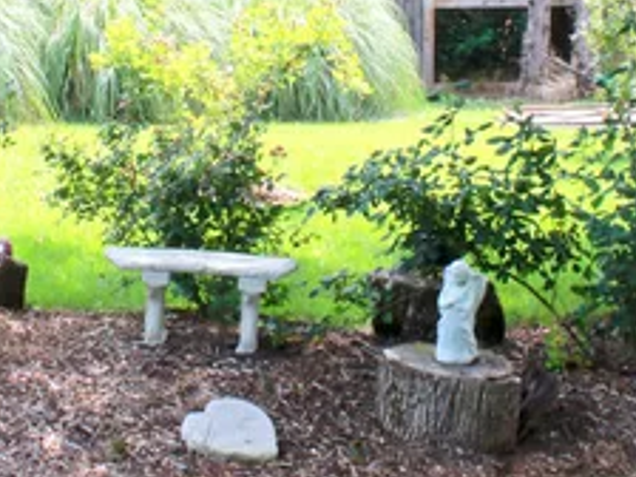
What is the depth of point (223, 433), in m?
3.50
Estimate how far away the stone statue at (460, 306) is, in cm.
369.1
